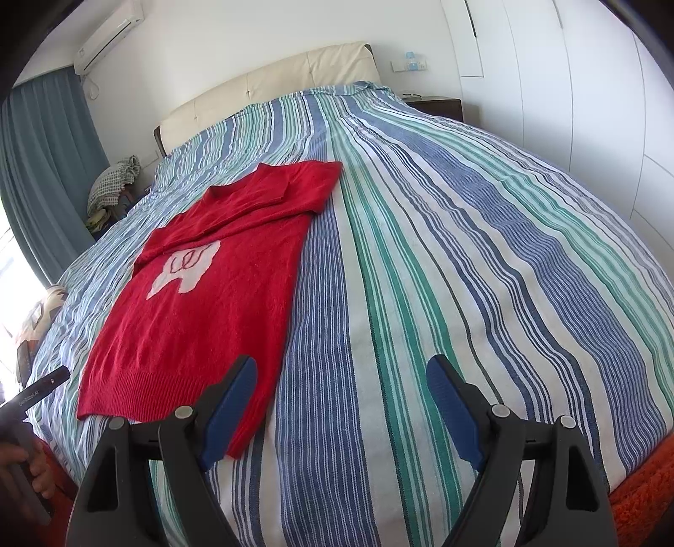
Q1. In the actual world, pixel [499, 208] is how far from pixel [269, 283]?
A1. Approx. 9.7 in.

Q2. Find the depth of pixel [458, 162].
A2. Approx. 12.4 in.

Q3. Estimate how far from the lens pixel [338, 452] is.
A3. Approx. 4.8 in.

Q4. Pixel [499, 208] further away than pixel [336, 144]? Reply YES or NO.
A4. NO.

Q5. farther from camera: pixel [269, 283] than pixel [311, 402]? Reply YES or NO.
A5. YES.

